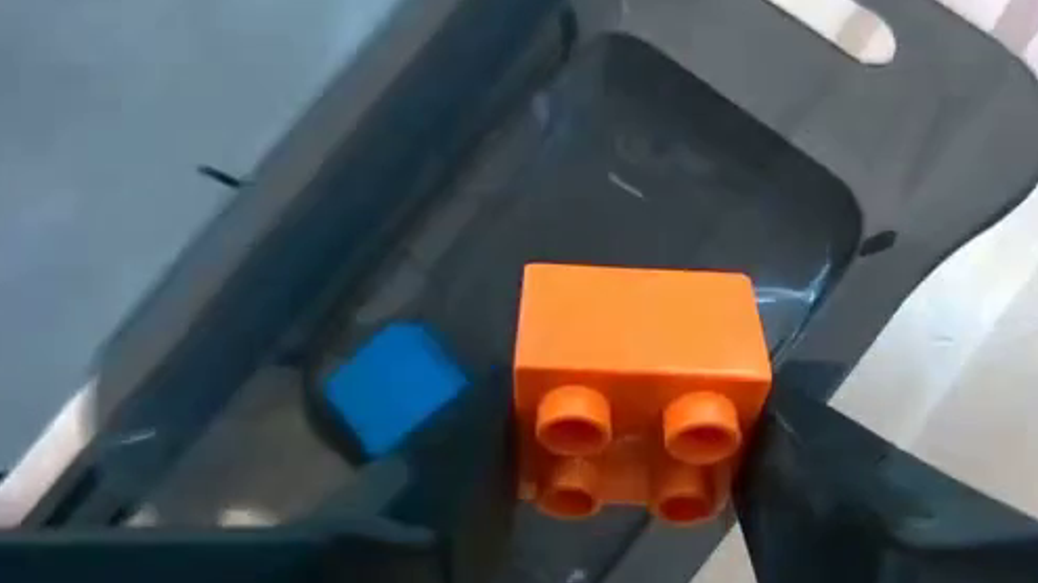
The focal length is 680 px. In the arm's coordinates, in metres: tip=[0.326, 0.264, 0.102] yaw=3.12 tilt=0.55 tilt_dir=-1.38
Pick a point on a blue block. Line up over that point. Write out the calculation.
Blue block: pixel (401, 378)
Spot straight below the gripper: (624, 396)
Offset right in the picture ~ -0.065 m
Offset up in the picture ~ 0.007 m
Picture right, in the arm's axes = (cos(yaw), sin(yaw)) = (cos(3.12), sin(3.12)) = (-1.000, 0.022)
Picture up, in the arm's axes = (-sin(yaw), cos(yaw)) = (-0.022, -1.000)
Move = offset right * picture right + offset up * picture up = -0.065 * (-1.000, 0.022) + 0.007 * (-0.022, -1.000) = (0.065, -0.008) m
New position = tip + move = (0.326, 0.264) + (0.065, -0.008) = (0.391, 0.256) m
Distance to move = sqrt(0.065**2 + (-0.008)**2) = 0.065 m
Lined up before the move (within 0.02 m)? 0.065 >= 0.02, so no
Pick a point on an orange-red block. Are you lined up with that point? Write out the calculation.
Orange-red block: pixel (644, 370)
Spot straight below the gripper: (624, 396)
Offset right in the picture ~ 0.003 m
Offset up in the picture ~ 0.002 m
Picture right, in the arm's axes = (cos(yaw), sin(yaw)) = (cos(3.12), sin(3.12)) = (-1.000, 0.022)
Picture up, in the arm's axes = (-sin(yaw), cos(yaw)) = (-0.022, -1.000)
Move = offset right * picture right + offset up * picture up = 0.003 * (-1.000, 0.022) + 0.002 * (-0.022, -1.000) = (-0.003, -0.002) m
New position = tip + move = (0.326, 0.264) + (-0.003, -0.002) = (0.323, 0.262) m
Distance to move = sqrt((-0.003)**2 + (-0.002)**2) = 0.004 m
Lined up (within 0.02 m)? 0.004 < 0.02, so yes
